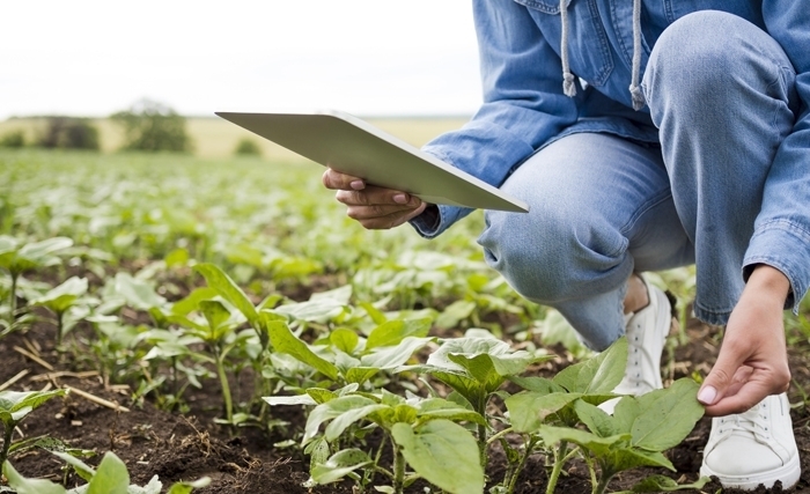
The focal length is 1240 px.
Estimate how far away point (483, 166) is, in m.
1.141
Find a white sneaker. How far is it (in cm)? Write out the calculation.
Location: (645, 347)
Edges: (612, 412), (661, 290)
Apparent size = √((661 − 612)² + (412 − 290)²) = 131 px
Actual size ≈ 12.9 cm
Depth = focal length × actual size / apparent size = 1240 × 12.9 / 131 = 122.1 cm
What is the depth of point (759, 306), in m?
0.887
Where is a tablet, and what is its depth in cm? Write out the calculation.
Location: (374, 156)
Edges: (216, 112), (527, 209)
Apparent size = √((527 − 216)² + (209 − 112)²) = 326 px
Actual size ≈ 24.7 cm
Depth = focal length × actual size / apparent size = 1240 × 24.7 / 326 = 94.0 cm
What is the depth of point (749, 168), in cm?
100.5
